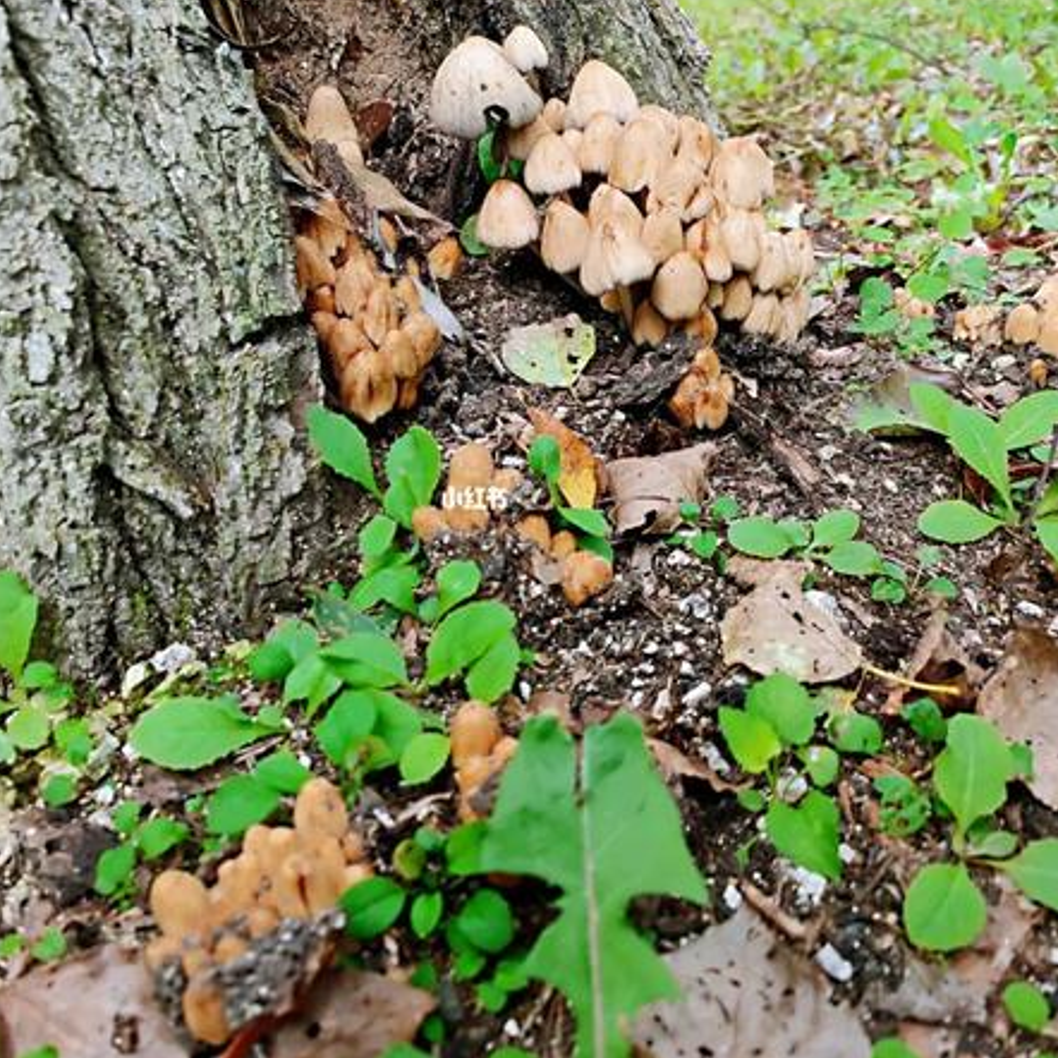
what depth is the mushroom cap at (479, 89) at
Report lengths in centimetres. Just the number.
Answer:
49
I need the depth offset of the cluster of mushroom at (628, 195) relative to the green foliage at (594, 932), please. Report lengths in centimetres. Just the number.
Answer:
18
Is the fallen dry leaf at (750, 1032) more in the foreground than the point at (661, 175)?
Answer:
Yes
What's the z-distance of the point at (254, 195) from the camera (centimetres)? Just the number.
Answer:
43
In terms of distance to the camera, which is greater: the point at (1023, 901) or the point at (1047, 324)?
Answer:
point at (1047, 324)
